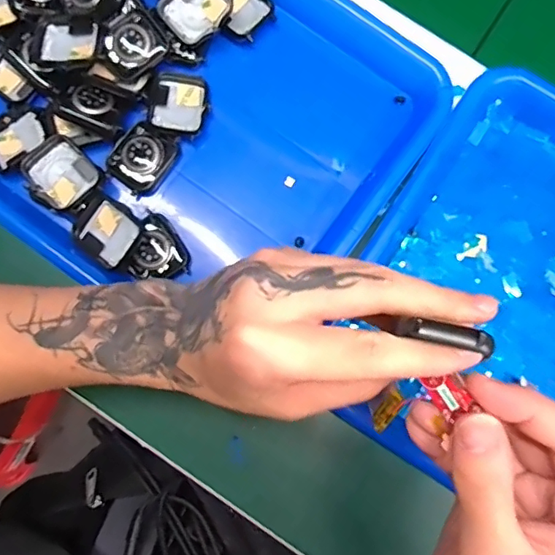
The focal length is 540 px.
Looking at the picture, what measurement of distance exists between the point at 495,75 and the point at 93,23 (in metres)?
0.262

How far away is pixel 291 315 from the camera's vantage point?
0.666 ft

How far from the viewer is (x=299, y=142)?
36.6cm

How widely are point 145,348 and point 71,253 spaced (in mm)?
128

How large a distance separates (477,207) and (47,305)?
27.1cm

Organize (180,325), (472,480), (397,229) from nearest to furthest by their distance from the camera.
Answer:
1. (472,480)
2. (180,325)
3. (397,229)

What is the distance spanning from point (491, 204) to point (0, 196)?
1.067 ft

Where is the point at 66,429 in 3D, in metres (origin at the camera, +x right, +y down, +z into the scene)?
(-0.401, 0.290, 1.018)

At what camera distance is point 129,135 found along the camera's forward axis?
356mm

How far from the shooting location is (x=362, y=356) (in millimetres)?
196

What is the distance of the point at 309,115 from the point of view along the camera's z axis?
372 millimetres

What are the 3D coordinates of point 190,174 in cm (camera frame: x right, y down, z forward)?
(-5.8, -7.0, 36.0)

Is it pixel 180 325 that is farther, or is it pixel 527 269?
pixel 527 269

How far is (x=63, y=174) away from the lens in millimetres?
342

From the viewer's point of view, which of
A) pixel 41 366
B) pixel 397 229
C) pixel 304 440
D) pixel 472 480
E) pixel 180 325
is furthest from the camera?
pixel 304 440

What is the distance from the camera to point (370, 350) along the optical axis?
0.196 m

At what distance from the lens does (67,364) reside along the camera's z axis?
0.266m

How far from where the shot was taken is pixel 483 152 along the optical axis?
1.184ft

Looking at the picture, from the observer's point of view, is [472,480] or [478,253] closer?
[472,480]

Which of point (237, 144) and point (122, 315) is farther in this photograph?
point (237, 144)

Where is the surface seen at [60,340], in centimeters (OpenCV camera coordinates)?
(-10.8, 3.2, 26.7)

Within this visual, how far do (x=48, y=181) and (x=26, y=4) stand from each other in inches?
4.72
